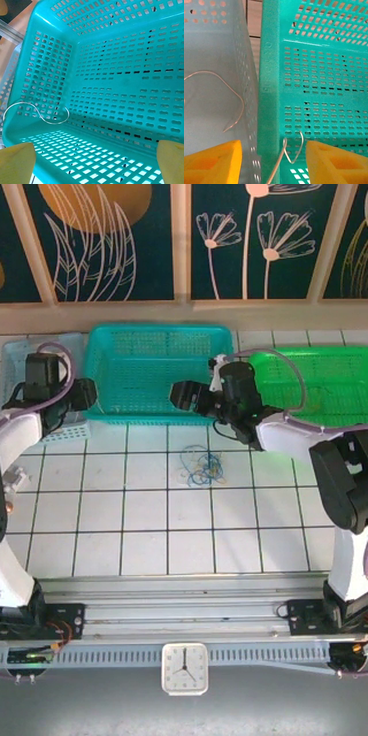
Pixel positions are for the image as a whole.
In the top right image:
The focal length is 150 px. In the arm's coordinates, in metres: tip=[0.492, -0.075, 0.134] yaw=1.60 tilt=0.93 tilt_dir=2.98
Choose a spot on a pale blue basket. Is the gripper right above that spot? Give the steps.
Pale blue basket: at (199, 46)
Where the gripper would land: (267, 150)
Gap right in the image ≈ -0.093 m
Gap up in the image ≈ 0.164 m
Image right, in the arm's axes = (cos(yaw), sin(yaw)) = (cos(1.60), sin(1.60)) = (-0.029, 1.000)
Image up, in the arm's axes = (-sin(yaw), cos(yaw)) = (-1.000, -0.029)
Move = gap right × image right + gap up × image up = -0.093 × (-0.029, 1.000) + 0.164 × (-1.000, -0.029) = (-0.161, -0.098) m
Goal = tip + move = (0.492, -0.075) + (-0.161, -0.098) = (0.331, -0.173) m
Length of the move = √((-0.161)² + (-0.098)²) = 0.188 m
Lined up (within 0.02 m)? 0.188 ≥ 0.02, so no
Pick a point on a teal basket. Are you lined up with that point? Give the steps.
Teal basket: at (269, 76)
Where the gripper would land: (267, 150)
Gap right in the image ≈ 0.001 m
Gap up in the image ≈ 0.058 m
Image right, in the arm's axes = (cos(yaw), sin(yaw)) = (cos(1.60), sin(1.60)) = (-0.029, 1.000)
Image up, in the arm's axes = (-sin(yaw), cos(yaw)) = (-1.000, -0.029)
Move = gap right × image right + gap up × image up = 0.001 × (-0.029, 1.000) + 0.058 × (-1.000, -0.029) = (-0.058, -0.001) m
Goal = tip + move = (0.492, -0.075) + (-0.058, -0.001) = (0.434, -0.076) m
Length of the move = √((-0.058)² + (-0.001)²) = 0.058 m
Lined up (within 0.02 m)? 0.058 ≥ 0.02, so no
